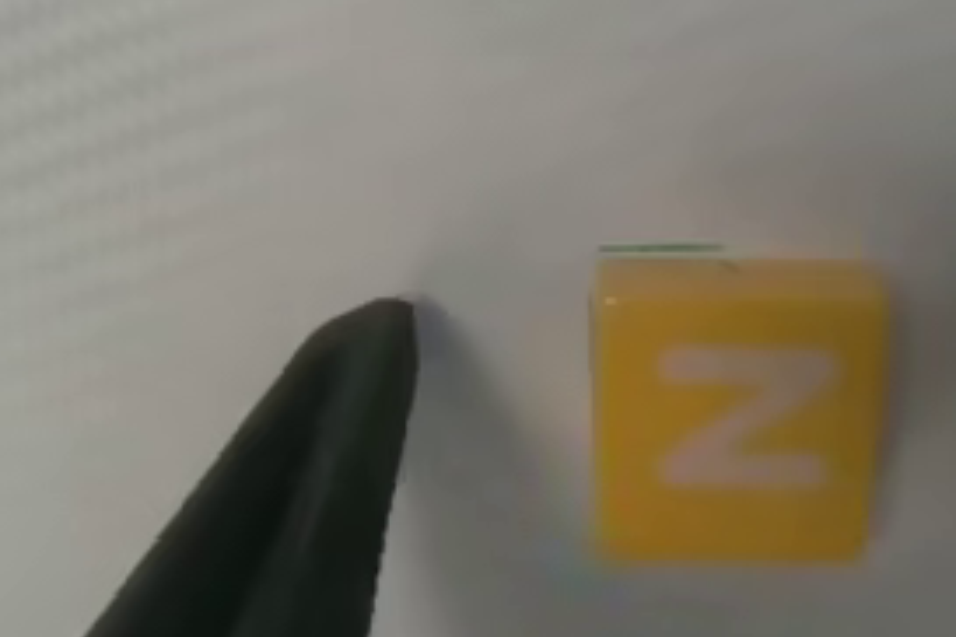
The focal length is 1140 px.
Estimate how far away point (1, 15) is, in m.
0.11
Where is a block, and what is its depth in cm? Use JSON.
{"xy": [737, 337], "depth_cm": 11.1}
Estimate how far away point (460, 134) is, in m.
0.12
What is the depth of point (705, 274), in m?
0.12
